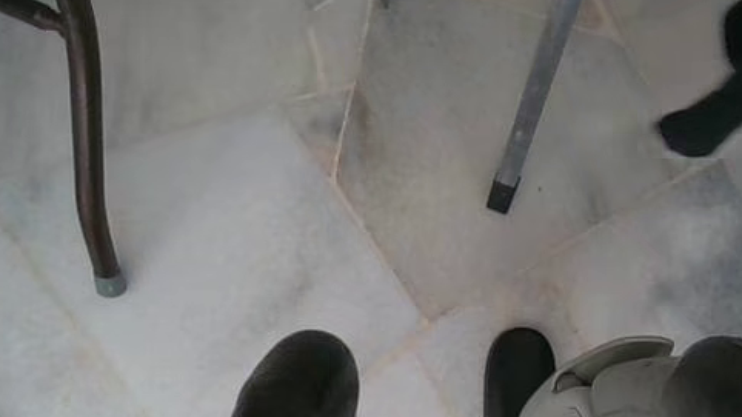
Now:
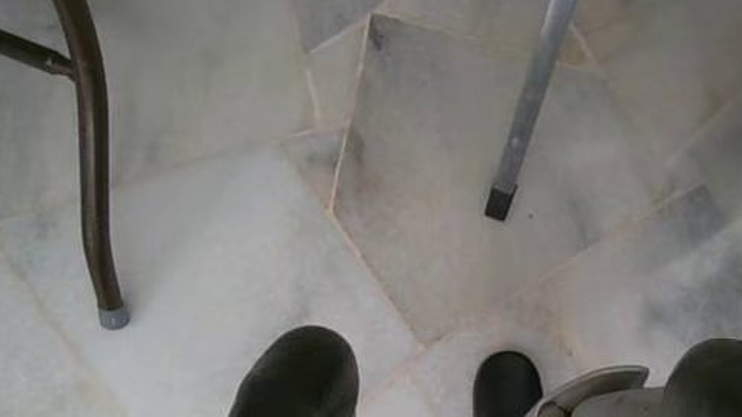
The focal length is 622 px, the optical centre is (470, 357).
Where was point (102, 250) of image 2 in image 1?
[97, 216]
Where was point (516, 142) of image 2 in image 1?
[528, 112]
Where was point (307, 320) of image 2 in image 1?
[309, 295]
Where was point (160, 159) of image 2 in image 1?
[157, 120]
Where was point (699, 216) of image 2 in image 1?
[714, 192]
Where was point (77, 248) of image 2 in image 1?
[72, 212]
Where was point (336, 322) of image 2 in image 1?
[338, 296]
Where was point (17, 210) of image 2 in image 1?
[9, 171]
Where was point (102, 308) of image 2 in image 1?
[98, 275]
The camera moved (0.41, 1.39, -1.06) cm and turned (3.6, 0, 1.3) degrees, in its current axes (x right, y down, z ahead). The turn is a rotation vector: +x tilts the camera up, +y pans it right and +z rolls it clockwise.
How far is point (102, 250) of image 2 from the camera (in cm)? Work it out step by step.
In image 1: (97, 216)
Lens distortion: small
Without the rotation = (97, 216) rotated by (-3.6, 0, -1.3) degrees = (99, 265)
Shift in y = 265 - 250 = 15 px
Pixels from centre = 265 - 357 = -92 px
Depth = (focal length × move down - pixels from centre × move ahead) / shift = (622 × 1.39 - (-92) × (-1.06)) / 15 = (864.58 - 97.52) / 15 = 767.06 / 15 = 51.1 cm
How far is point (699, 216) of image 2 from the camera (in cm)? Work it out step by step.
In image 1: (714, 192)
Lens distortion: small
Without the rotation = (714, 192) rotated by (-3.6, 0, -1.3) degrees = (707, 228)
Shift in y = 228 - 216 = 12 px
Pixels from centre = 228 - 357 = -129 px
Depth = (focal length × move down - pixels from centre × move ahead) / shift = (622 × 1.39 - (-129) × (-1.06)) / 12 = (864.58 - 136.74) / 12 = 727.84 / 12 = 60.7 cm
